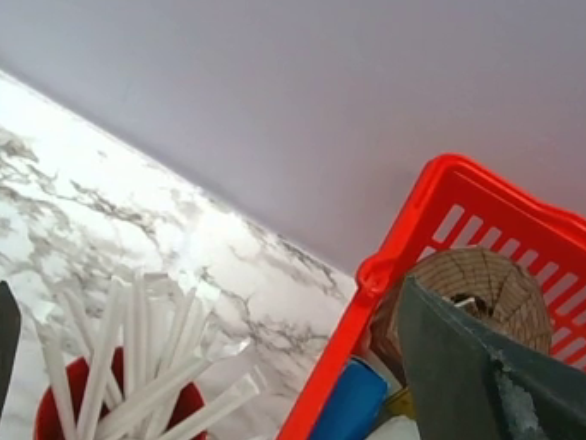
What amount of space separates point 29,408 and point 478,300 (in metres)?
0.364

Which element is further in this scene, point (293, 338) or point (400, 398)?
point (293, 338)

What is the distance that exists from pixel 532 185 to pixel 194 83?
0.311 meters

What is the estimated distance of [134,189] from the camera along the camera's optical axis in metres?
0.695

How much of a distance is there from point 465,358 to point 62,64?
66.4cm

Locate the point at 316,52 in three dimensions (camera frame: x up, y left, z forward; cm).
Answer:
(13.8, -1.8, 55.6)

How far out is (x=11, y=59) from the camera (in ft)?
2.348

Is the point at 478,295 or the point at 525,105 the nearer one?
the point at 478,295

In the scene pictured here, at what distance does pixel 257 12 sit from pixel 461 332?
0.479m

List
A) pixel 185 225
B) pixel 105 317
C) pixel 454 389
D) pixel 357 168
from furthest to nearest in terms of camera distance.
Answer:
pixel 185 225 > pixel 357 168 > pixel 105 317 > pixel 454 389

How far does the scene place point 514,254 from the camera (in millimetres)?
528

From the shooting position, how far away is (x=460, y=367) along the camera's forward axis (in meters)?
0.113

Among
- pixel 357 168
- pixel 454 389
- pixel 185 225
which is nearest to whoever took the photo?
pixel 454 389

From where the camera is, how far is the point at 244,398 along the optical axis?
15.81 inches

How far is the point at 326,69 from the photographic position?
562mm

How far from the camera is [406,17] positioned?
1.654ft

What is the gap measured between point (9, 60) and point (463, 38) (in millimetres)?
492

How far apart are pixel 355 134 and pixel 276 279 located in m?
0.178

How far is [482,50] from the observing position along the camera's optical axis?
49.8cm

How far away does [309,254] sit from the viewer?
718 millimetres

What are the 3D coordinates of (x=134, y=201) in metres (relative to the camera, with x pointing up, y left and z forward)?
(0.020, 0.165, 0.686)

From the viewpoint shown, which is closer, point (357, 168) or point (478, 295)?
point (478, 295)

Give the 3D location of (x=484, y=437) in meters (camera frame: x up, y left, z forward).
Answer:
(-0.033, -0.028, 0.103)
